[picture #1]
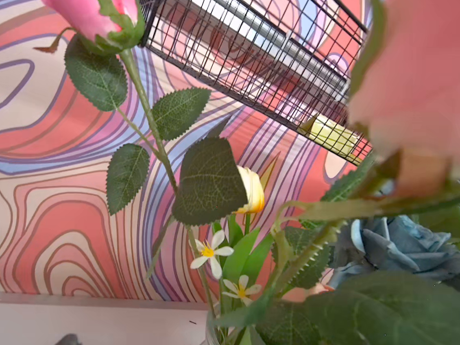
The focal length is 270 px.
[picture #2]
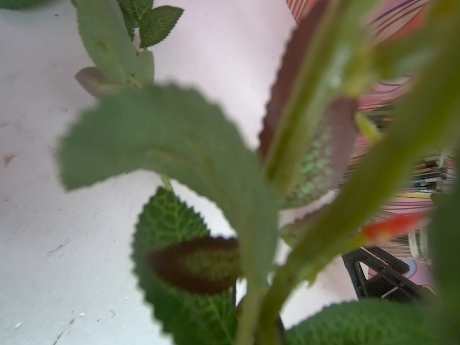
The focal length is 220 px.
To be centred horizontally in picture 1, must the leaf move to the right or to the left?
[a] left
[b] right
b

